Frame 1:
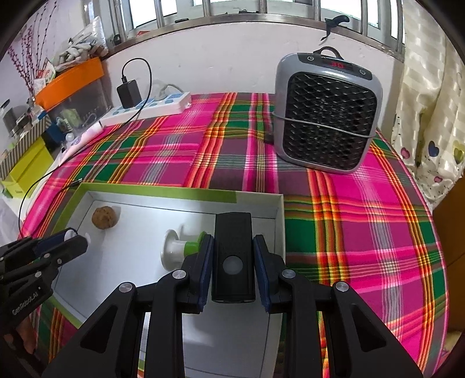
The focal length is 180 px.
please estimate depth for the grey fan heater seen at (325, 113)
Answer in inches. 5.6
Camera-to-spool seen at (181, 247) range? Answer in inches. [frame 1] 5.2
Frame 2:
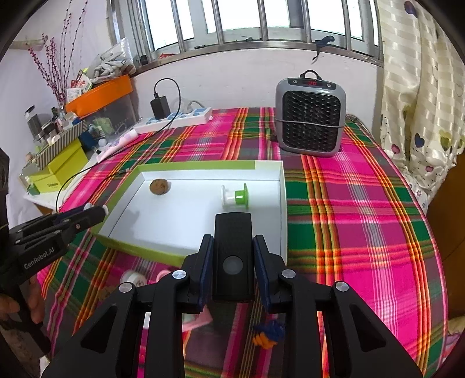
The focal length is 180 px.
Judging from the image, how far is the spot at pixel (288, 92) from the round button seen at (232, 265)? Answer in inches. 9.7
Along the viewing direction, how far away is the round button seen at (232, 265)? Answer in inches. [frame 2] 4.2
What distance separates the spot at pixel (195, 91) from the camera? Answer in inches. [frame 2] 21.3
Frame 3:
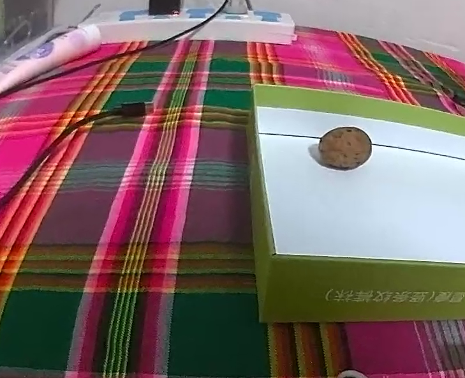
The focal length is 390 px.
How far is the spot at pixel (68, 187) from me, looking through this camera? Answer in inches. 8.0
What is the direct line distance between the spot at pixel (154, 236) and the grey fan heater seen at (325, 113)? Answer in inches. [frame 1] 8.0
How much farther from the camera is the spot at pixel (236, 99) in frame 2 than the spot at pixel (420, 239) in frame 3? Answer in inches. 14.1
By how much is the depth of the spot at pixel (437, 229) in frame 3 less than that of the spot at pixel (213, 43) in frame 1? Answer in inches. 5.7
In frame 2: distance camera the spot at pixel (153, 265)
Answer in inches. 7.2
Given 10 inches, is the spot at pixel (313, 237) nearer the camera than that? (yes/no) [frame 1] Yes.
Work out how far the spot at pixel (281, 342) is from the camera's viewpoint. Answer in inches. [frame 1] 3.7
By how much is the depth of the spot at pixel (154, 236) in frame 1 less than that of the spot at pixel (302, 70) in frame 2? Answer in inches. 10.5
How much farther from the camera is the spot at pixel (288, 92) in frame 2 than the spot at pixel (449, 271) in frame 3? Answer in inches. 4.2
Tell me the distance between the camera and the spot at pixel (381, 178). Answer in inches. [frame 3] 8.7
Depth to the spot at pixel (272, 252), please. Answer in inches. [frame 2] 6.9
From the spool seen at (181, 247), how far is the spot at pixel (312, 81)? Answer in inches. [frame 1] 7.1
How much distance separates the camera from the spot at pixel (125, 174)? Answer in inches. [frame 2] 13.1
